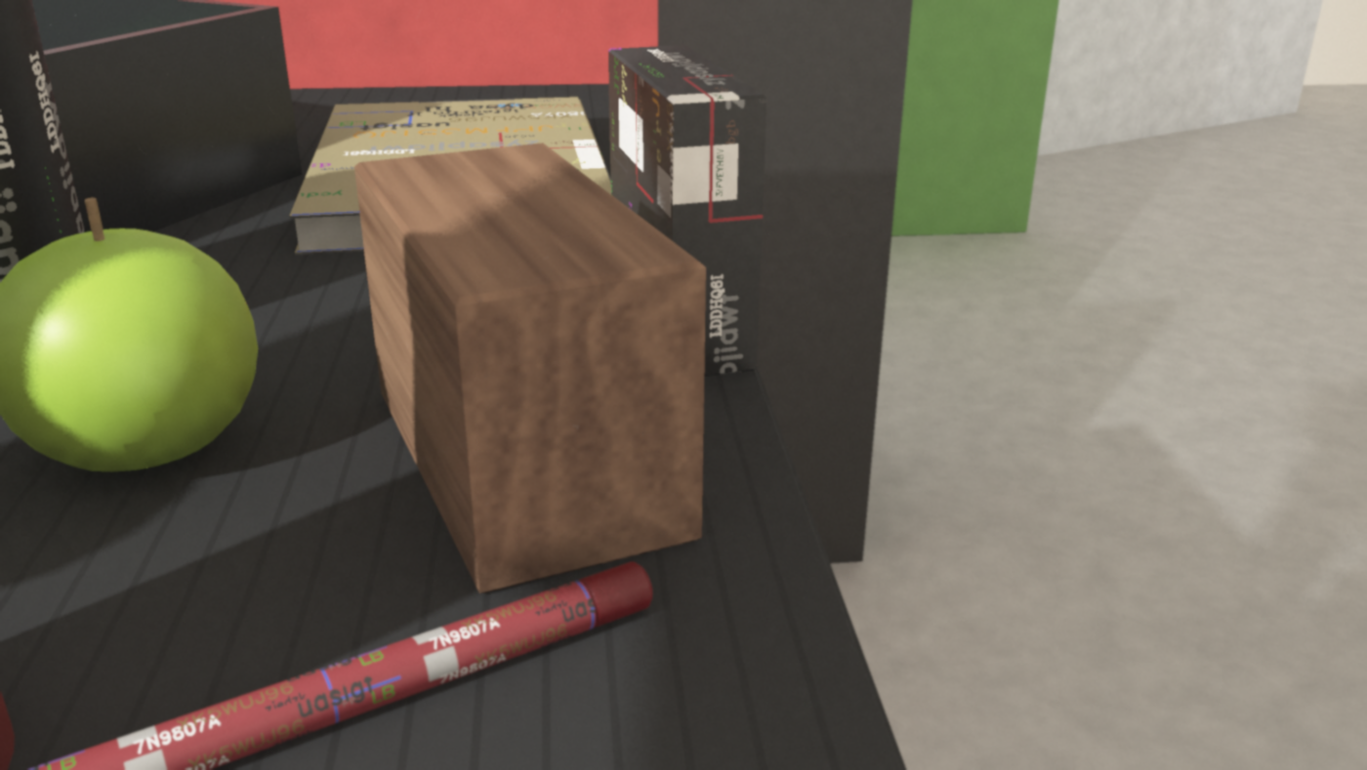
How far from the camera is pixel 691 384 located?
0.850ft

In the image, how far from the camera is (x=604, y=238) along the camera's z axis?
0.260 meters

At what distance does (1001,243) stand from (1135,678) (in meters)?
1.797

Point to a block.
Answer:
[536, 359]

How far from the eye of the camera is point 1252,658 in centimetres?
166.8

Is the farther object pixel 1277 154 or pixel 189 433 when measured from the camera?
pixel 1277 154

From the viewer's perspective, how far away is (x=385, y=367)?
32.9cm

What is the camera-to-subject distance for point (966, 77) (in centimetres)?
309.2

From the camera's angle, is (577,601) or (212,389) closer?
(577,601)

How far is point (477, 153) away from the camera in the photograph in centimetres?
32.2

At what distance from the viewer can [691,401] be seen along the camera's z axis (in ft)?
0.856

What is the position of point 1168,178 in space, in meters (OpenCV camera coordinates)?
(1.555, -0.662, 3.796)

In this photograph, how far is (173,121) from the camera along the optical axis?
474 mm

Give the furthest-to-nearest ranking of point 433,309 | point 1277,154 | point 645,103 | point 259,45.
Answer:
point 1277,154 > point 259,45 > point 645,103 > point 433,309

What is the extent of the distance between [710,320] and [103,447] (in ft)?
0.541

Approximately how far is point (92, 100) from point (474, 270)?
10.82 inches

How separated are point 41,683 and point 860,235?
1.462 metres

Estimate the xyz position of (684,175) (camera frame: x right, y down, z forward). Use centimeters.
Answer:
(0.0, -5.8, 32.9)
